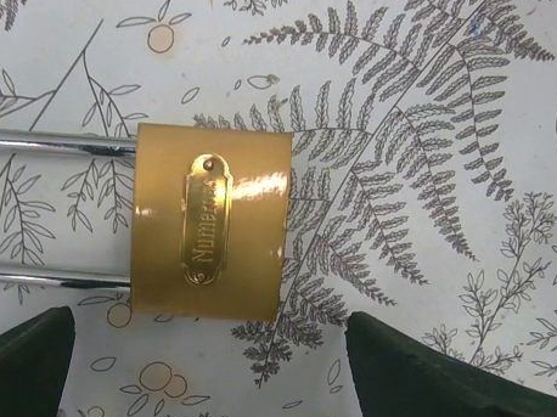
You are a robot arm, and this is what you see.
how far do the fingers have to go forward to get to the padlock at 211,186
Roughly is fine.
Approximately 1 in
